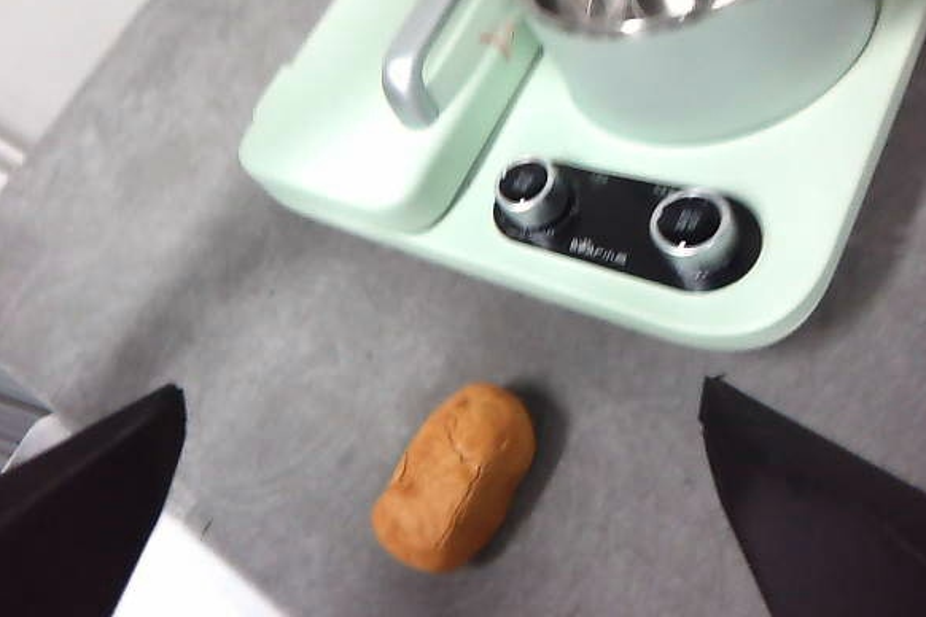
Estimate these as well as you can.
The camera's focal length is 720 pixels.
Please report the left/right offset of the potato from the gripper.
left 0.1 centimetres

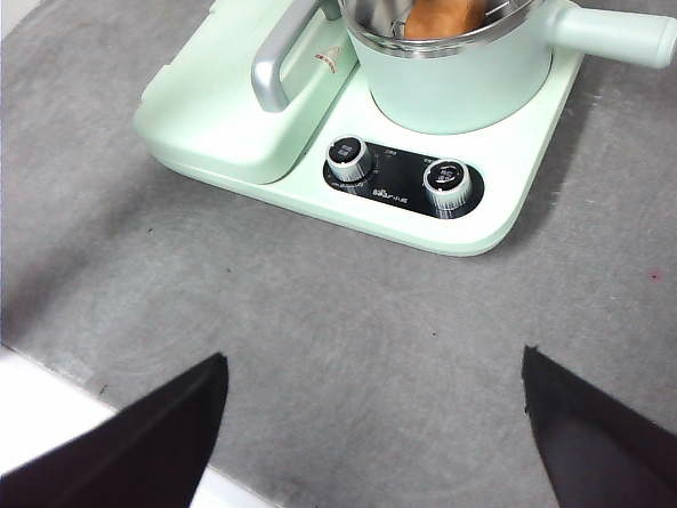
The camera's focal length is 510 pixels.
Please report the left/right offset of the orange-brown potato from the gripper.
right 5.4 centimetres

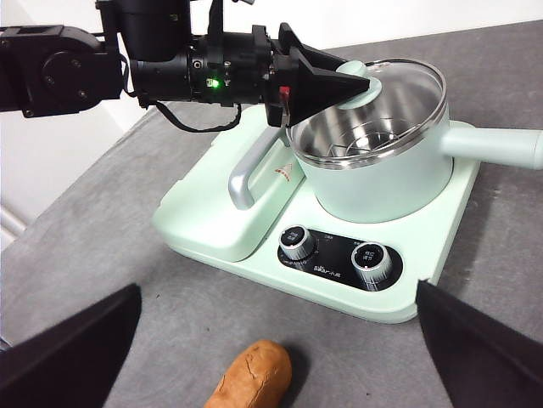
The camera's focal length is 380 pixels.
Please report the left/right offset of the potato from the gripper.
left 2.0 centimetres

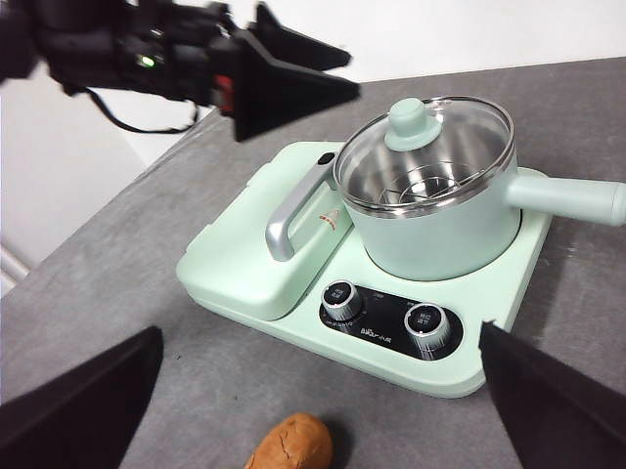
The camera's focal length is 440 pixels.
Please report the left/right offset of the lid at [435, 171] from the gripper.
right 10.9 centimetres

